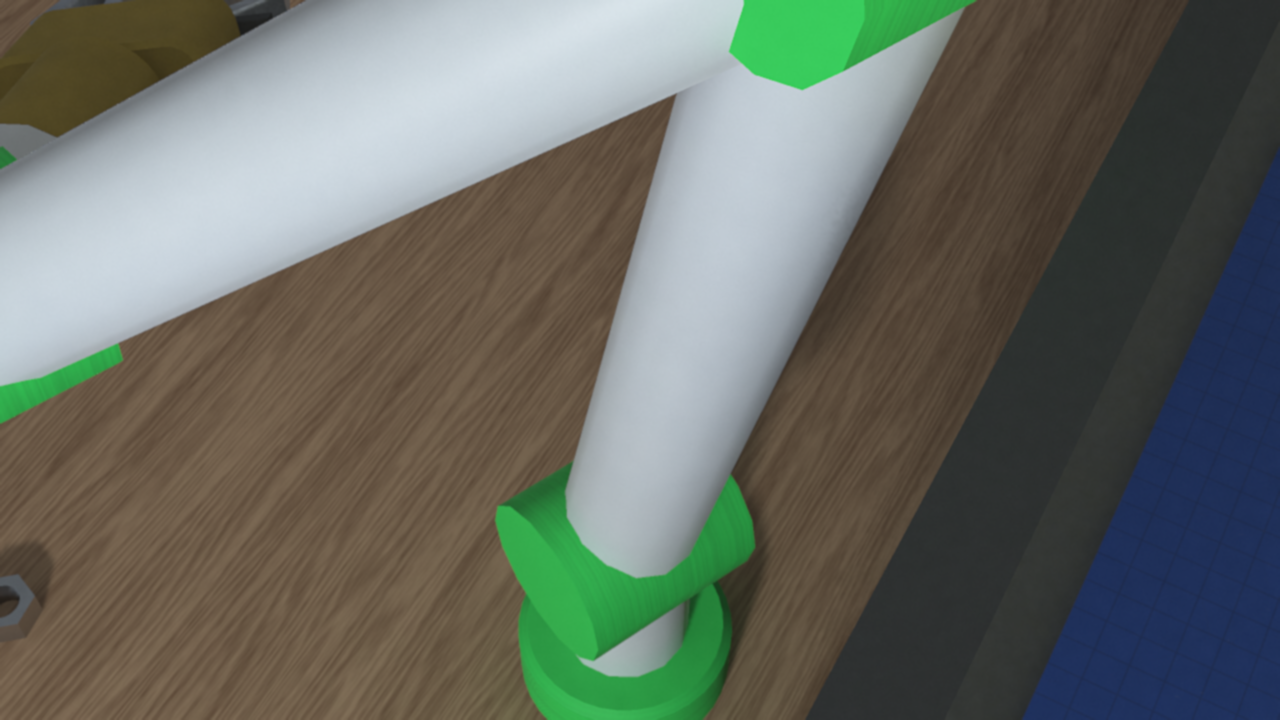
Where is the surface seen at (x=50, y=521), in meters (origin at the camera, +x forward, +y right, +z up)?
(0.793, -0.278, -0.076)

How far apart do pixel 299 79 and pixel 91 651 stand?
0.462 m

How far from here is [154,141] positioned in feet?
1.285

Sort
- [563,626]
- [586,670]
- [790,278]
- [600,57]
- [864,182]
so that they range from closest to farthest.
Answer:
[600,57]
[864,182]
[790,278]
[563,626]
[586,670]

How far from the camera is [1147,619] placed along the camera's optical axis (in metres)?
1.530

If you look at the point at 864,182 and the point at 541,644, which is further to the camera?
the point at 541,644

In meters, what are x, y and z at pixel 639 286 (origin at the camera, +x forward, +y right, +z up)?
(0.467, 0.000, 0.020)

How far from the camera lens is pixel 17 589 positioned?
0.756 meters

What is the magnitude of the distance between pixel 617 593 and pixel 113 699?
10.06 inches

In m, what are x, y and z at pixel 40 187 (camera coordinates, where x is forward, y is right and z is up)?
(0.413, -0.147, 0.042)

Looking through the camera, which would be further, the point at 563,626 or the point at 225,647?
the point at 225,647

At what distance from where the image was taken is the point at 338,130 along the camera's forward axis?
366mm

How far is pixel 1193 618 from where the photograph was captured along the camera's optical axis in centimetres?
153.1

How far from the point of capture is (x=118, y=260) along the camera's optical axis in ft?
1.332

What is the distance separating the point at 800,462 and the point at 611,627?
208 millimetres

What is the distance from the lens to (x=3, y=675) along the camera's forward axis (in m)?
0.745

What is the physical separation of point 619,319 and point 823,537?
0.318 metres

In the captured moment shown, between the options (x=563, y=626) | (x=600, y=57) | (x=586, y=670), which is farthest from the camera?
(x=586, y=670)

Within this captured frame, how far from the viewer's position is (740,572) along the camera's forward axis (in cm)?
77.8

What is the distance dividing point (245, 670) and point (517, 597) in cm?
12.5

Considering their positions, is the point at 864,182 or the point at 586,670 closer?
the point at 864,182

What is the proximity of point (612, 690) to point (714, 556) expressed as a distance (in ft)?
0.299

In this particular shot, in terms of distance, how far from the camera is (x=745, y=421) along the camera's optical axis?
518mm
